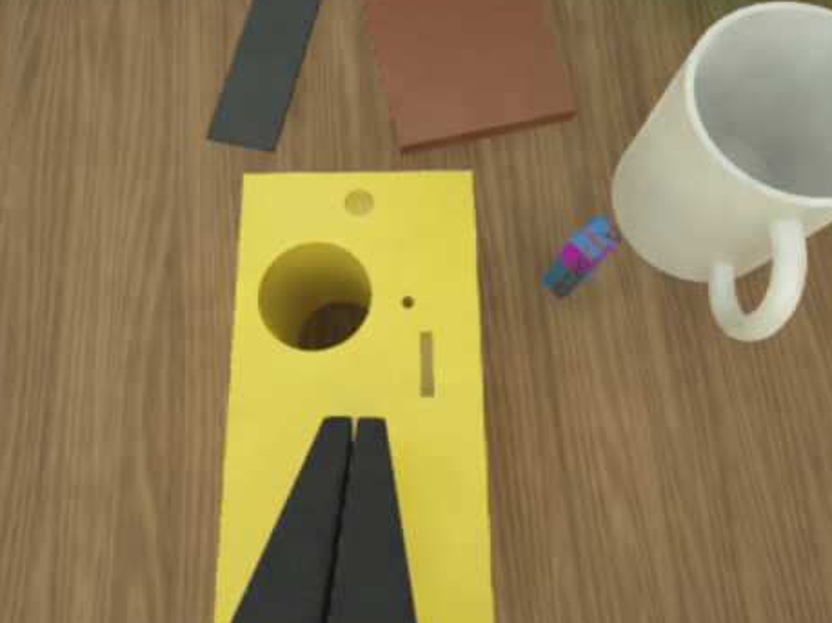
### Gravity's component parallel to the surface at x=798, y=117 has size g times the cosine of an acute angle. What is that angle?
Roughly 0 degrees

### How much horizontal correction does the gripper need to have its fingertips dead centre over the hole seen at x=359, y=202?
Roughly 81 mm

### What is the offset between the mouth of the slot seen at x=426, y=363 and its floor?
Roughly 5 mm

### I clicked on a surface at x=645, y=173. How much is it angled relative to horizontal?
Roughly 90 degrees

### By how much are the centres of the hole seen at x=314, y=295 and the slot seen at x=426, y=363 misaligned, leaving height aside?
Roughly 43 mm

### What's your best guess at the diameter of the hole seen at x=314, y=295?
Roughly 38 mm

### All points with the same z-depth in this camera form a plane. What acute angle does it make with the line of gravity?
Roughly 75 degrees

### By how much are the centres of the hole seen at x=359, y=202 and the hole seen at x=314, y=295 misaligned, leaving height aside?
Roughly 36 mm

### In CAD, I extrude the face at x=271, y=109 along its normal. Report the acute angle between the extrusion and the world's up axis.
Roughly 0 degrees

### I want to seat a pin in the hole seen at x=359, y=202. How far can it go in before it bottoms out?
Roughly 4 mm

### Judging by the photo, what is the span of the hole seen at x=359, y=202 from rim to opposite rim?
Roughly 10 mm

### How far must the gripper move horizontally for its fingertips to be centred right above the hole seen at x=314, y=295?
Roughly 52 mm

